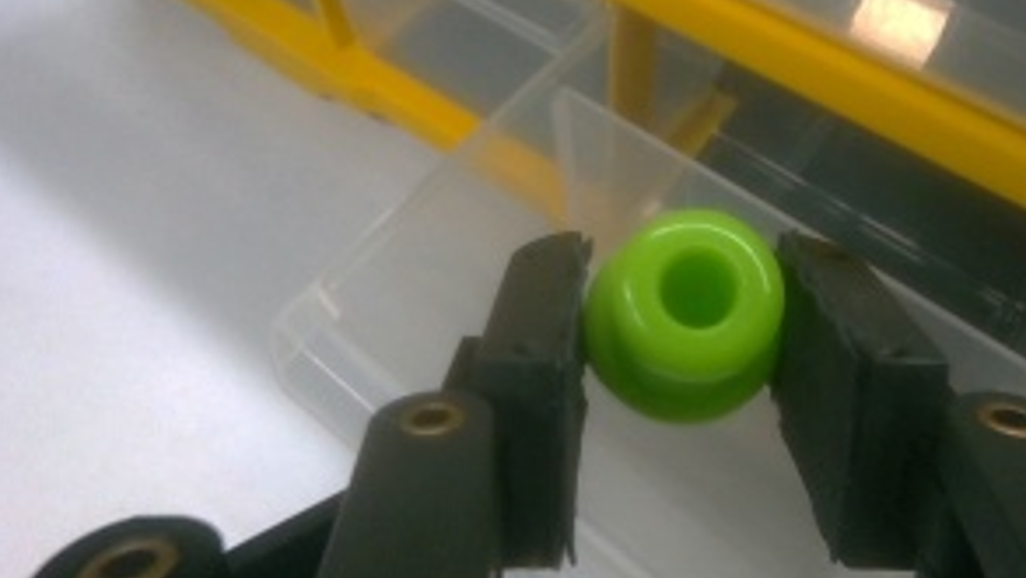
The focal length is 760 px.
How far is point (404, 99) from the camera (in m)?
0.26
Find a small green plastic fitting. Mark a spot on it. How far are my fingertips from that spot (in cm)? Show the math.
Where the fingertips would meet: at (671, 286), depth ≈ 11.2 cm
Small green plastic fitting: at (681, 320), depth ≈ 9.5 cm
Ahead = object depth − fingertip depth = 9.5 − 11.2 = -1.7 cm
Right of the fingertips ≈ 0.0 cm
Down from the fingertips ≈ 0.3 cm
Straight-line distance = √(ahead² + right² + down²) = √((-1.7)² + 0.0² + 0.3²) = 1.7 cm
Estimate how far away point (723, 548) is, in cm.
20.5
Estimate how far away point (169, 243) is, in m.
0.26
